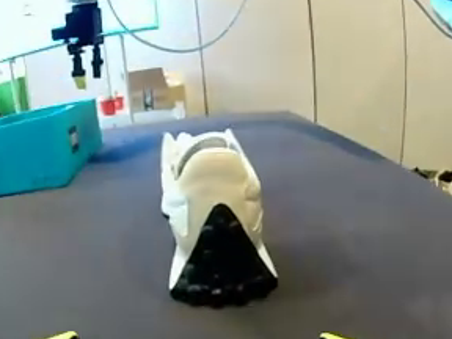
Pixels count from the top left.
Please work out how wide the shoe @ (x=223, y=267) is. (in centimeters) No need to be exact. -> Around 7 cm across.
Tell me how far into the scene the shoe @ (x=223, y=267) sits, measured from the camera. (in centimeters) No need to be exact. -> Maybe 26 cm.
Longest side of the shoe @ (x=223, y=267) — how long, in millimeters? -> I'd guess 153 mm.
